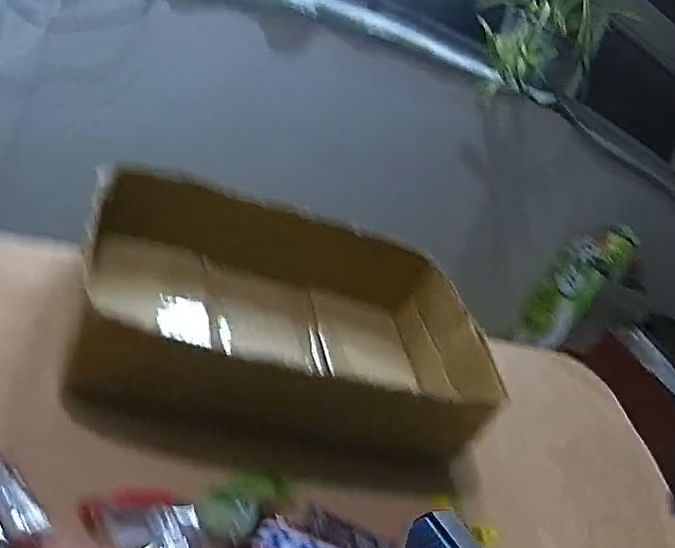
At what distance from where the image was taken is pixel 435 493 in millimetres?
366

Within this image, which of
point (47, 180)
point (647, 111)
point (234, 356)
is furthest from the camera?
point (647, 111)

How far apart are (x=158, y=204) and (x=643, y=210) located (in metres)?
0.998

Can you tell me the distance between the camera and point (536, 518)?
0.392 meters

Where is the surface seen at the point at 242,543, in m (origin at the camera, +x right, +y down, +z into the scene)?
(-0.038, 0.120, 0.253)

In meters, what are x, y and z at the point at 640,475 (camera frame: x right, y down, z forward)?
(0.297, 0.171, 0.506)

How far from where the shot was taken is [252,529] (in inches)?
10.24

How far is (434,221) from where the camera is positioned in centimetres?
97.0

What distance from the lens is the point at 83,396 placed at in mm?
292

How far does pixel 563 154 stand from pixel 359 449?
780 millimetres

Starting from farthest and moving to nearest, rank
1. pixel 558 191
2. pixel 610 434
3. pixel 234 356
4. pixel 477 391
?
1. pixel 558 191
2. pixel 610 434
3. pixel 477 391
4. pixel 234 356

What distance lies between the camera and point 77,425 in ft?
0.919

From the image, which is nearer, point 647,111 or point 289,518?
point 289,518

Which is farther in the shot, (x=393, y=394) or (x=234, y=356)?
(x=393, y=394)

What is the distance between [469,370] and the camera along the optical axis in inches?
15.95

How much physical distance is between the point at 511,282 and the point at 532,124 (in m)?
0.300

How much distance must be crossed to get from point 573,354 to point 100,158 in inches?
33.75

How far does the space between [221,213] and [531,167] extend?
68.6 centimetres

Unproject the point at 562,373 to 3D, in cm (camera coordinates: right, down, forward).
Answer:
(23.4, 9.2, 59.0)

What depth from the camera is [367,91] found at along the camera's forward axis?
2.698 ft

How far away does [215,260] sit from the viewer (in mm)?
443

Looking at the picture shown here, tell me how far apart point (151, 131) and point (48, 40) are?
0.181 metres

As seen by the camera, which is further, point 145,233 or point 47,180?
point 47,180
